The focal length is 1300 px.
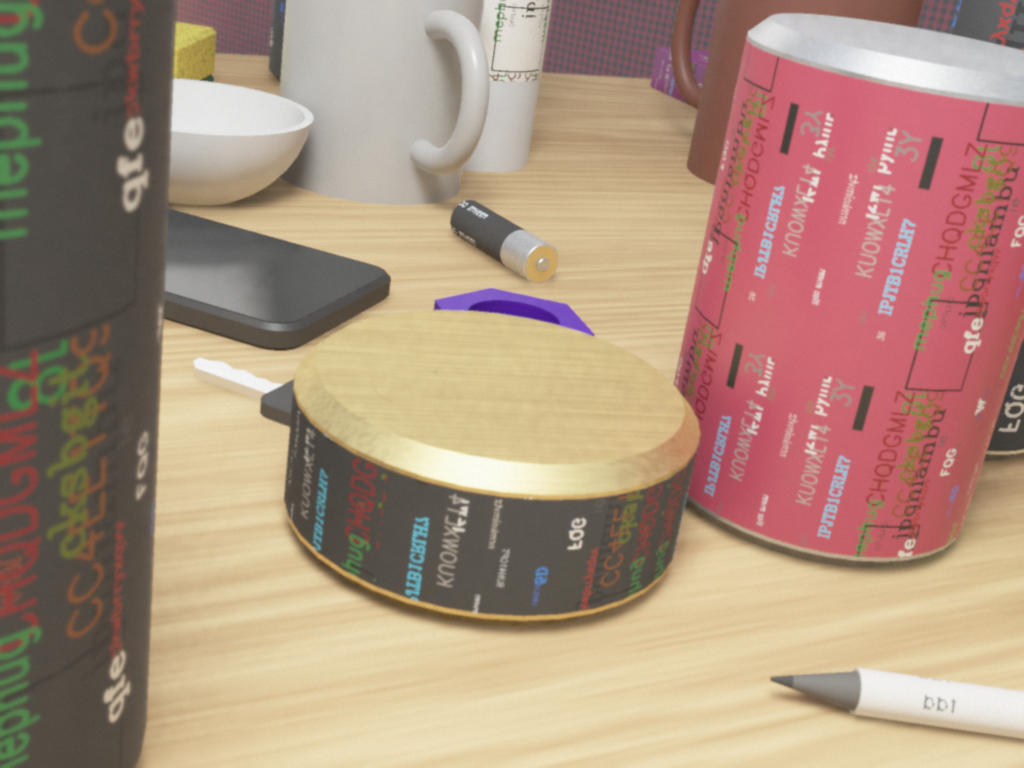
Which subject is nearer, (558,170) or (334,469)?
(334,469)

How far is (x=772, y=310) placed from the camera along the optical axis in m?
0.27

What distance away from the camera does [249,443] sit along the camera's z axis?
0.992 feet

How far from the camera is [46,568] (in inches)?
6.03

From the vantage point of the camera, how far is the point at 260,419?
0.32 m

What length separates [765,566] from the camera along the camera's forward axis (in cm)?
28.4

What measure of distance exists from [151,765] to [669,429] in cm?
11.6

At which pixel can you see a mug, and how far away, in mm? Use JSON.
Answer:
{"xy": [386, 96], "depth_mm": 484}

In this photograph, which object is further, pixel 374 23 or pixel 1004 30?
pixel 374 23

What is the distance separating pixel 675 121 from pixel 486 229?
1.061 ft

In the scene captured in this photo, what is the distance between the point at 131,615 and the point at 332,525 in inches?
2.97

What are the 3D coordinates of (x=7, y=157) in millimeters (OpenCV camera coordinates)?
(-51, -23, 130)

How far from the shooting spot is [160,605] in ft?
0.78

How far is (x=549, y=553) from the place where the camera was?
23.9 centimetres

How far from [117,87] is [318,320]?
22.3cm

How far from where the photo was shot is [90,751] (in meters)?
0.17

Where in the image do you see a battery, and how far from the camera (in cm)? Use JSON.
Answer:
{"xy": [505, 241], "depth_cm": 44.3}

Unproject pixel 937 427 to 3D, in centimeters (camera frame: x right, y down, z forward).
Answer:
(9.0, 0.9, 27.4)

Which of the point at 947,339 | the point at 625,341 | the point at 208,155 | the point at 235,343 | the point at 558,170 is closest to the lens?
the point at 947,339
